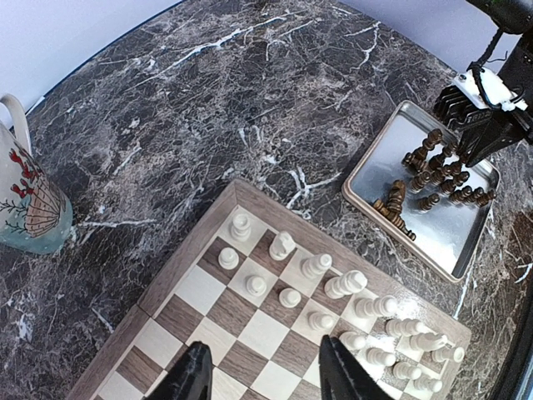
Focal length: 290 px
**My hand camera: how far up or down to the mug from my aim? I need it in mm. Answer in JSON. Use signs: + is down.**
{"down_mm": -3}

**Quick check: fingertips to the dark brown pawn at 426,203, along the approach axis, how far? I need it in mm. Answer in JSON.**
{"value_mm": 190}

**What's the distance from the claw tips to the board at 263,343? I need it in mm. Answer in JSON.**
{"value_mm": 126}

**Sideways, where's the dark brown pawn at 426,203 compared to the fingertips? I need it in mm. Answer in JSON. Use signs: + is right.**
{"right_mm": 179}

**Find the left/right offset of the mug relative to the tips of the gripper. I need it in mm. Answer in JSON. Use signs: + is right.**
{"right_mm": -189}

